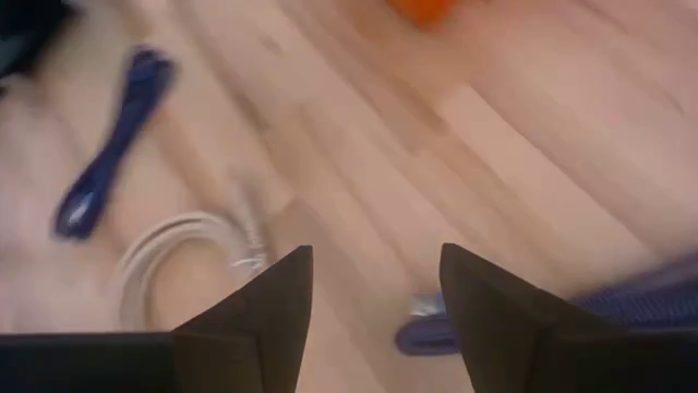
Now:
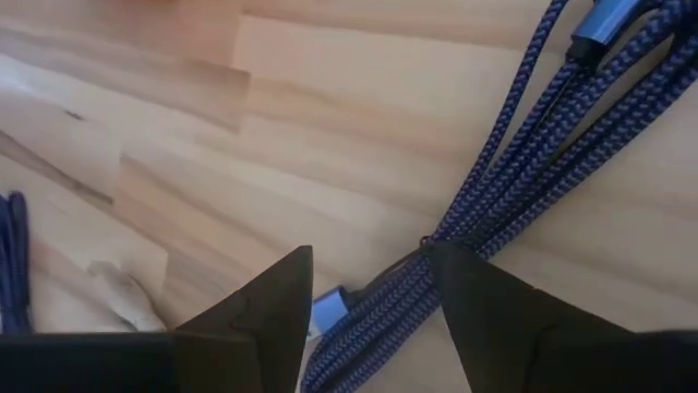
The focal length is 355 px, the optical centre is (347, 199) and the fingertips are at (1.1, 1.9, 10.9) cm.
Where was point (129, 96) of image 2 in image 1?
[332, 69]
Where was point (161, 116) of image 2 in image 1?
[353, 101]
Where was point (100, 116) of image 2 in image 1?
[296, 63]
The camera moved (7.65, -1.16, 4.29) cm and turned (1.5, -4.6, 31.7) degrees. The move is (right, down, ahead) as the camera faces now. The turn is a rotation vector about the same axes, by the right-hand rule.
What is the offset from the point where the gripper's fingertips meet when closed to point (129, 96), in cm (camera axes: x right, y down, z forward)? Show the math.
Same point in image 1: (332, 69)
Lens distortion: small
Without the rotation = (332, 69) rotated by (-1.5, 4.6, -31.7) degrees = (297, 99)
Disparity in x = 297 − 129 = 168 px
Pixels from centre = 297 − 347 = -50 px
Depth = (focal length × move right − pixels from centre × move ahead) ÷ disparity = (355 × 7.65 − (-50) × 4.29) ÷ 168 = (2715.75 − (-214.5)) ÷ 168 = 2930.25 ÷ 168 = 17.4 cm
Right of the camera = (x − centre x) × depth ÷ focal length = (129 − 347) × 17.4 ÷ 355 = -10.7 cm
Down from the camera = (y − centre y) × depth ÷ focal length = (96 − 199) × 17.4 ÷ 355 = -5.0 cm
From the fingertips = (right, down, depth) − fingertips = (-10.7, -5.0, 17.4) − (1.1, 1.9, 10.9) = (-11.8, -6.9, 6.5) cm
Between the fingers? no
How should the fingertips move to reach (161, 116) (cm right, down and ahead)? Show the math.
Same point in image 1: (353, 101)
Lens distortion: small
Without the rotation = (353, 101) rotated by (-1.5, 4.6, -31.7) degrees = (330, 114)
Disparity in x = 330 − 161 = 169 px
Pixels from centre = 330 − 347 = -17 px
Depth = (focal length × move right − pixels from centre × move ahead) ÷ disparity = (355 × 7.65 − (-17) × 4.29) ÷ 169 = (2715.75 − (-72.93)) ÷ 169 = 2788.68 ÷ 169 = 16.5 cm
Right of the camera = (x − centre x) × depth ÷ focal length = (161 − 347) × 16.5 ÷ 355 = -8.6 cm
Down from the camera = (y − centre y) × depth ÷ focal length = (116 − 199) × 16.5 ÷ 355 = -3.9 cm
From the fingertips = (right, down, depth) − fingertips = (-8.6, -3.9, 16.5) − (1.1, 1.9, 10.9) = (-9.7, -5.8, 5.6) cm
Between the fingers? no
